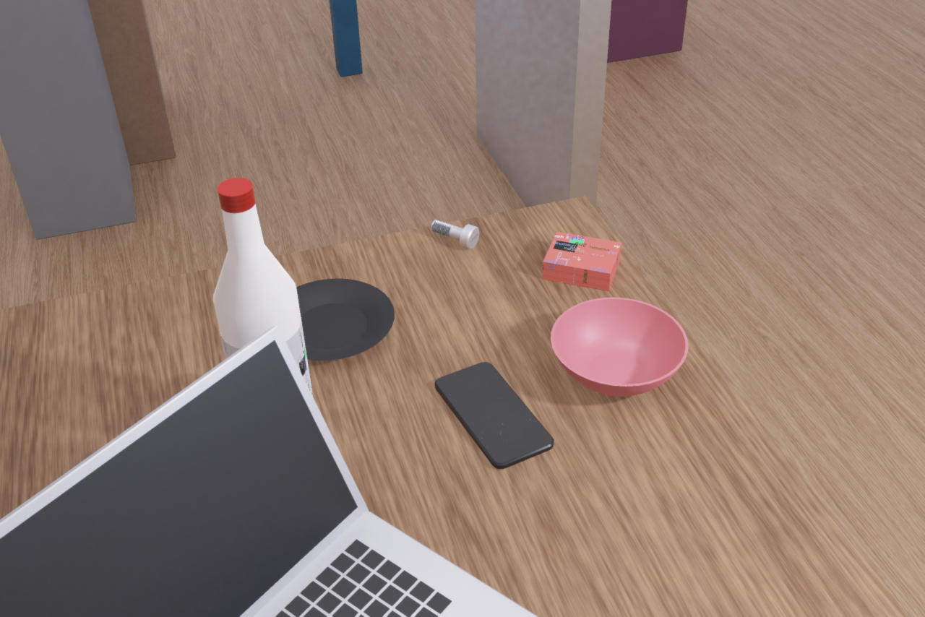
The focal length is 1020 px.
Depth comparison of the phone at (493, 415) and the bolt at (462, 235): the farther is the bolt.
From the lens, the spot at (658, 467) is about 101 centimeters away.
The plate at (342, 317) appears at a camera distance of 120 centimeters.
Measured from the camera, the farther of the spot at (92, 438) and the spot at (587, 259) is the spot at (587, 259).
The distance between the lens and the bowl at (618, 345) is 115 centimeters.
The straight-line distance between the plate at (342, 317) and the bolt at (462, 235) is 20 centimeters.
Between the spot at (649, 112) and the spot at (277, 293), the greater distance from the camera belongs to the spot at (649, 112).
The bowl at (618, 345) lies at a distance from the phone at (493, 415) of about 18 centimeters.
